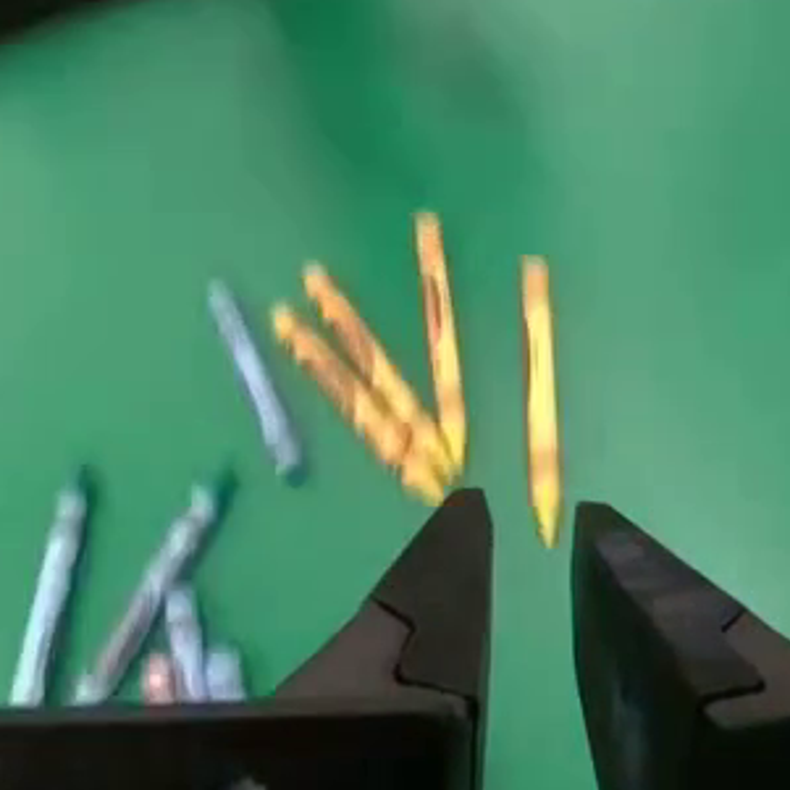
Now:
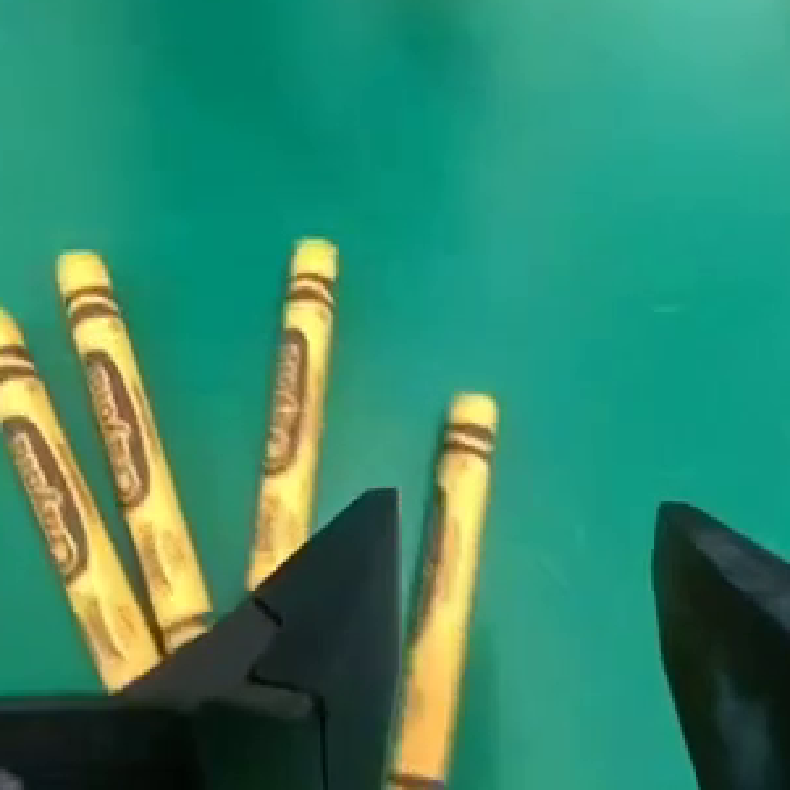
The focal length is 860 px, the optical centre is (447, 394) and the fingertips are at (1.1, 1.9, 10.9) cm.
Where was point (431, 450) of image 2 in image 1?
[517, 297]
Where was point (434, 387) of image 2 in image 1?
[513, 258]
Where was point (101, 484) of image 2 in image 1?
[354, 373]
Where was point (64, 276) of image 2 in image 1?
[308, 286]
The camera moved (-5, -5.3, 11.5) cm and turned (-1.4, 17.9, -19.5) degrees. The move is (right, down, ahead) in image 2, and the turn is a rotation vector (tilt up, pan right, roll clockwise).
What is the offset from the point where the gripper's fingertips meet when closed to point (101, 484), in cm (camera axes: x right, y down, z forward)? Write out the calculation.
Same point in image 1: (354, 373)
Lens distortion: small
Corrected for the turn = (354, 373) rotated by (1.4, -17.9, 19.5) degrees = (86, 269)
Shift in y = 269 - 484 = -215 px
Pixels from centre = 269 - 394 = -125 px
Depth = (focal length · move down - pixels from centre · move ahead) / shift = (860 · (-5.3) - (-125) · 11.5) / (-215) = (-4558 - (-1437.5)) / (-215) = -3120.5 / (-215) = 14.5 cm
Right of the camera = (x - centre x) · depth / focal length = (101 - 447) · 14.5 / 860 = -5.8 cm
Down from the camera = (y - centre y) · depth / focal length = (484 - 394) · 14.5 / 860 = 1.5 cm
From the fingertips = (right, down, depth) - fingertips = (-5.8, 1.5, 14.5) - (1.1, 1.9, 10.9) = (-6.9, -0.4, 3.6) cm
Between the fingers? no
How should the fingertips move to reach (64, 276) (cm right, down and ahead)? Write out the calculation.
Same point in image 1: (308, 286)
Lens distortion: small
Corrected for the turn = (308, 286) rotated by (1.4, -17.9, 19.5) degrees = (67, 160)
Shift in y = 160 - 276 = -116 px
Pixels from centre = 160 - 394 = -234 px
Depth = (focal length · move down - pixels from centre · move ahead) / shift = (860 · (-5.3) - (-234) · 11.5) / (-116) = (-4558 - (-2691)) / (-116) = -1867 / (-116) = 16.1 cm
Right of the camera = (x - centre x) · depth / focal length = (64 - 447) · 16.1 / 860 = -7.2 cm
Down from the camera = (y - centre y) · depth / focal length = (276 - 394) · 16.1 / 860 = -2.2 cm
From the fingertips = (right, down, depth) - fingertips = (-7.2, -2.2, 16.1) - (1.1, 1.9, 10.9) = (-8.3, -4.1, 5.2) cm
Between the fingers? no
